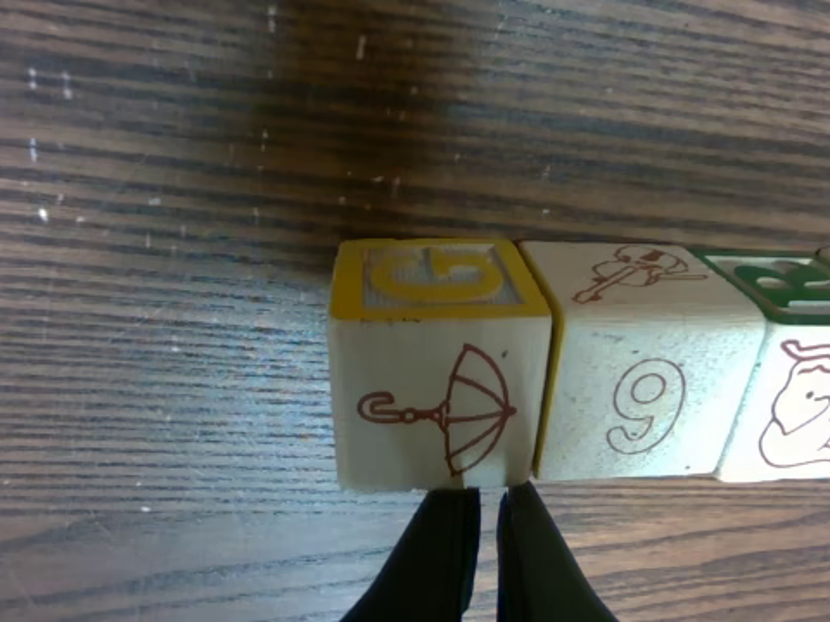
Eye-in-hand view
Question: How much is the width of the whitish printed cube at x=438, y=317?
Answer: 3 centimetres.

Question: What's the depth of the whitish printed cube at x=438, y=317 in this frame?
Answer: 7 centimetres.

